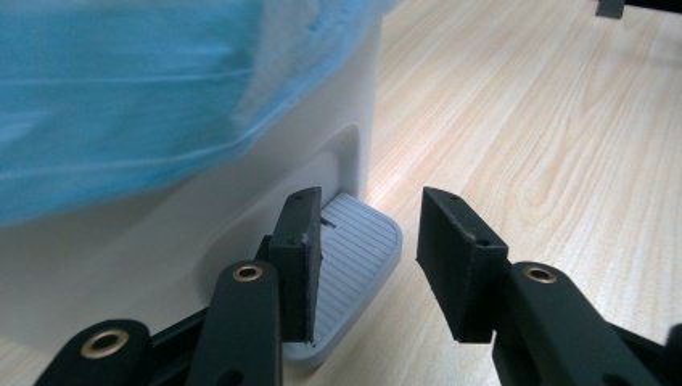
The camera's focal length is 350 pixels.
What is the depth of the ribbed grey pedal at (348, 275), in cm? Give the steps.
Actual size ≈ 6.2 cm
Endpoints: (324, 361), (369, 207)
Size in pixels = √((369 − 324)² + (361 − 207)²) = 160 px
Depth = focal length × actual size ÷ size in pixels = 350 × 6.2 ÷ 160 = 13.6 cm
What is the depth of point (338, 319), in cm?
11.9
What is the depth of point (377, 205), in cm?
18.8
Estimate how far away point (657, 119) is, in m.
0.223
